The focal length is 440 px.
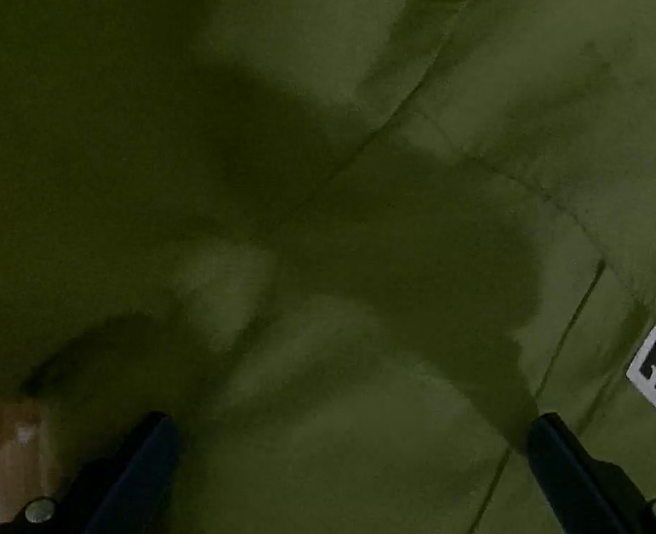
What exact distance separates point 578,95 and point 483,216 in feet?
0.212

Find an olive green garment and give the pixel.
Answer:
(428,194)

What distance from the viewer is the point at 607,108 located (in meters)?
0.127

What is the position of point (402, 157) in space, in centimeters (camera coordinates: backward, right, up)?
(-12.3, 2.1, 3.2)

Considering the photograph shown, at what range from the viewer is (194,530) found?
102 mm

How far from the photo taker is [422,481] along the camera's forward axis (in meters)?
0.103

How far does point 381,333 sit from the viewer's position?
0.370 ft

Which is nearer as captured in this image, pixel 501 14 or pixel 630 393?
pixel 630 393

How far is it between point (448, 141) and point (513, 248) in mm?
37

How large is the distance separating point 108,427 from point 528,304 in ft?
0.410

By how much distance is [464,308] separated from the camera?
114 mm

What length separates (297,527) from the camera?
102mm

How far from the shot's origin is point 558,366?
10.9 cm

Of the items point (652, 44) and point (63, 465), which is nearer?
point (63, 465)

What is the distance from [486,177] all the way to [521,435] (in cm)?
7.5

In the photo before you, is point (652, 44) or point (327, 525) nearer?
point (327, 525)

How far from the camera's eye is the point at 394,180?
4.80 inches

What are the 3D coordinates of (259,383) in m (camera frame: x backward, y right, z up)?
(-0.111, -0.018, -0.030)
